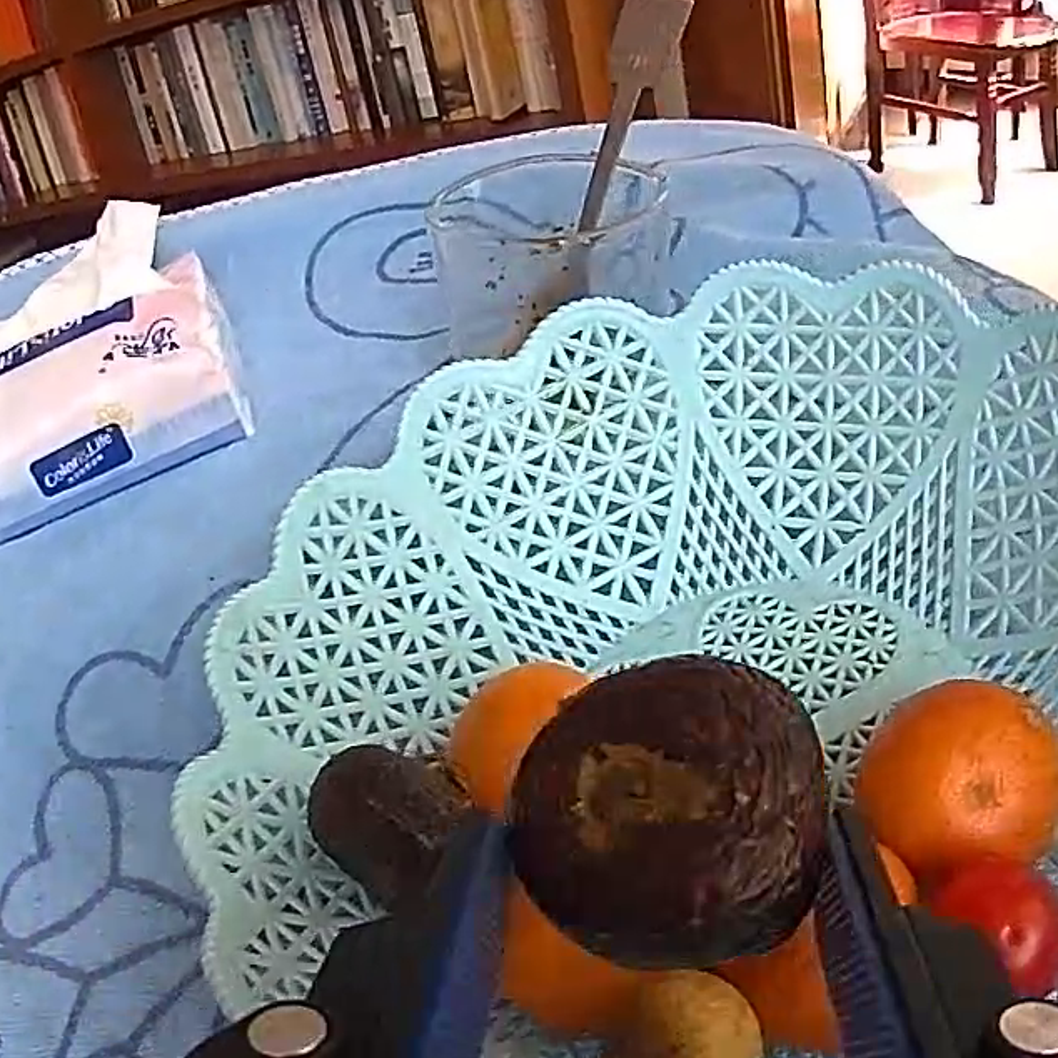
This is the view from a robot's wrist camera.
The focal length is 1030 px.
Query: Would the dark brown fruit seen at x=381, y=810 have to shift left in the image to move horizontally toward the dark wrinkled fruit seen at x=668, y=801?
A. yes B. no
Result: B.
Query: Which direction, as seen by the camera, would carry the dark brown fruit seen at x=381, y=810 away from the dark wrinkled fruit seen at x=668, y=801 rather than toward it: right or left?
A. right B. left
Result: B.
Query: Towing the dark wrinkled fruit seen at x=668, y=801 and the dark brown fruit seen at x=381, y=810 away from the lens together, is the dark brown fruit seen at x=381, y=810 the trailing one?
A. yes B. no
Result: B.
Query: Is `depth(the dark brown fruit seen at x=381, y=810) - depth(the dark wrinkled fruit seen at x=668, y=801)` negative or positive?
A. positive B. negative
Result: A.
